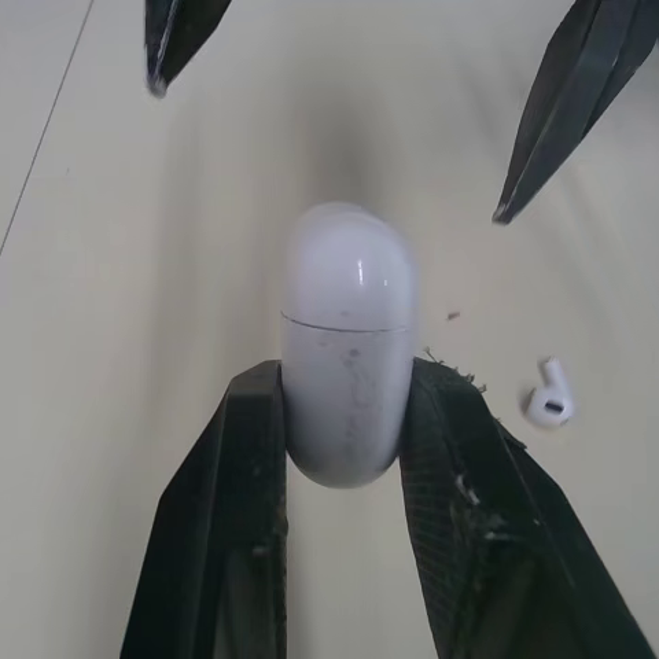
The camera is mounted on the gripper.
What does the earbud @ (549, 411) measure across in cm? 1.4
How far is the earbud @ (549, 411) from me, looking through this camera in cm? 21.4
